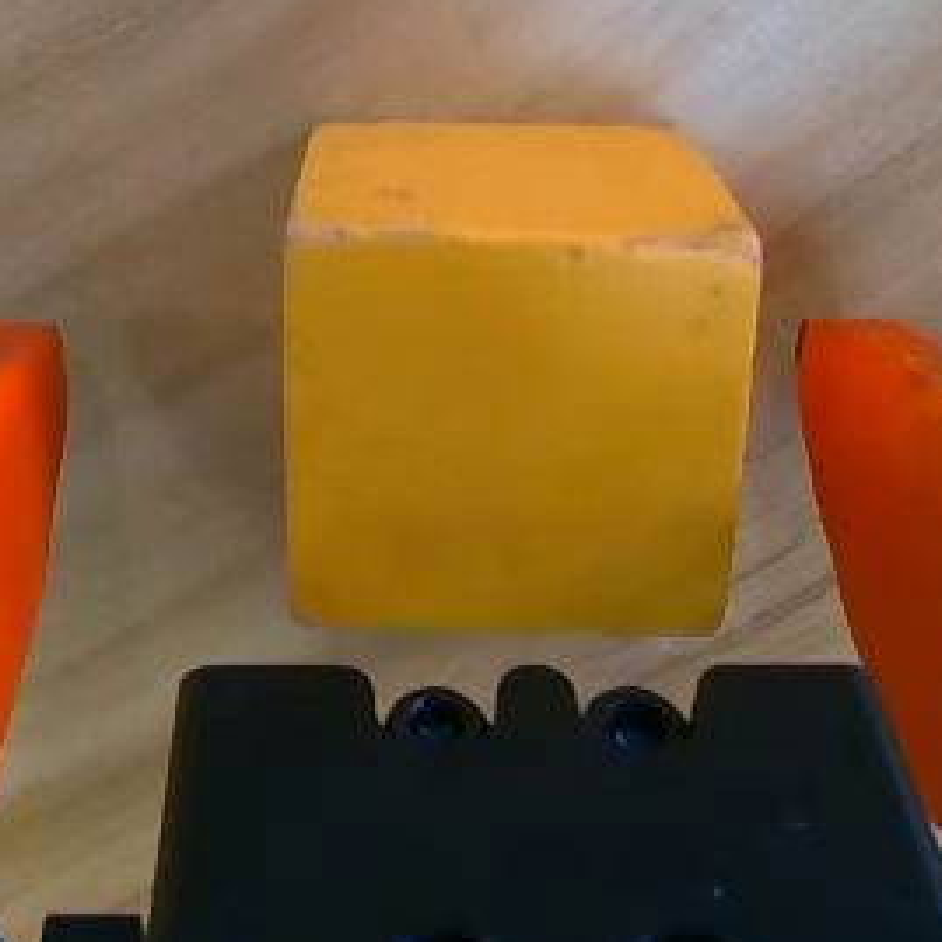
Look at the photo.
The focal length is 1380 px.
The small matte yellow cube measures 40 mm across.
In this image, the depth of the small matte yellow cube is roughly 116 mm.
